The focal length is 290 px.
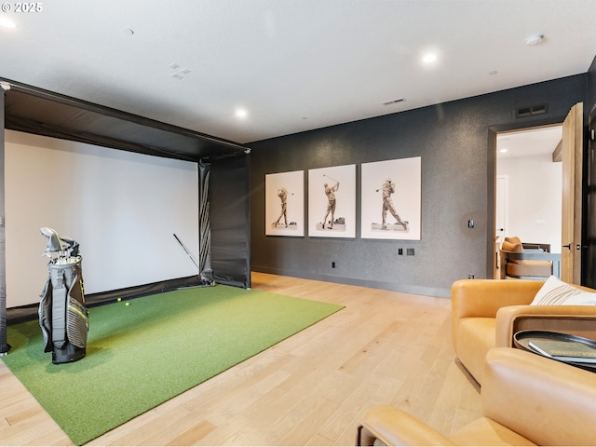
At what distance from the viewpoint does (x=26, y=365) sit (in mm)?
2455

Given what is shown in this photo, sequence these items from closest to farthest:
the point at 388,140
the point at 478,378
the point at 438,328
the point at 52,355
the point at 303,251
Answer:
the point at 478,378 < the point at 52,355 < the point at 438,328 < the point at 388,140 < the point at 303,251

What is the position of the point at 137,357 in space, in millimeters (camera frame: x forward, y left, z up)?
(2592, 1453, -1209)

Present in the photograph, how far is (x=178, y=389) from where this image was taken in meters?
2.09

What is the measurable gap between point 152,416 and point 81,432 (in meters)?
0.37

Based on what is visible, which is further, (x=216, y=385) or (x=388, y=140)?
(x=388, y=140)

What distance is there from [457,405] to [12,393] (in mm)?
3123

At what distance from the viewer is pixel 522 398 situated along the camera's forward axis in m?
1.05

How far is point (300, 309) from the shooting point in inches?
157

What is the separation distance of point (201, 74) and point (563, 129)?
176 inches

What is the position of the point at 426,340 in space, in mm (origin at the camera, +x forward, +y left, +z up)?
(2961, -1323, -1207)

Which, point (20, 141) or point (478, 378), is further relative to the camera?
point (20, 141)

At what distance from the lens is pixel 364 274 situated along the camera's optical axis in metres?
5.31

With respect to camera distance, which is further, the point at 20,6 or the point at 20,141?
the point at 20,141

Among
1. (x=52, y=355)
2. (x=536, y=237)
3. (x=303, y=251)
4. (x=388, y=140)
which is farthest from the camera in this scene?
(x=536, y=237)

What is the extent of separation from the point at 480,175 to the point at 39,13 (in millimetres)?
5345

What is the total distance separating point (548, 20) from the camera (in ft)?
8.53

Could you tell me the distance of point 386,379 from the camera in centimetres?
223

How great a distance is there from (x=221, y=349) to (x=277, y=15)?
308 cm

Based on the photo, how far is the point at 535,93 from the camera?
386 cm

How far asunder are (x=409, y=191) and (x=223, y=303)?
11.5 feet

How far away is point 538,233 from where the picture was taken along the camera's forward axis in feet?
25.1

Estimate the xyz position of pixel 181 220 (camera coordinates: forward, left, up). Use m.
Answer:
(5.66, 2.31, 0.06)
